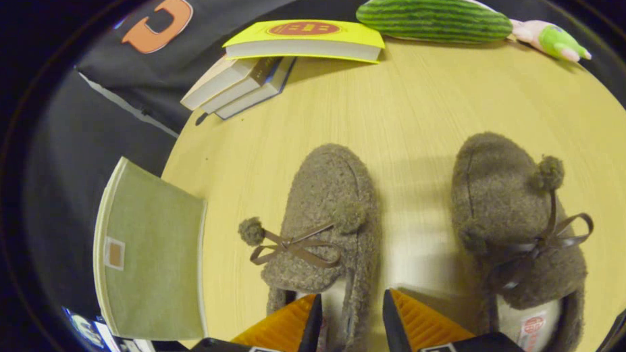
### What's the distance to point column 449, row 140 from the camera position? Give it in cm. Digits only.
18.2

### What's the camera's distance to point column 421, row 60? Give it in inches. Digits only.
11.2

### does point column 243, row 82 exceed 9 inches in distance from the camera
Yes

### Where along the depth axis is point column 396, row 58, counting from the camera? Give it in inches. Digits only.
12.4

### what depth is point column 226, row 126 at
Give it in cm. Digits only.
43.4

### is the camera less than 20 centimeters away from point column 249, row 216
No

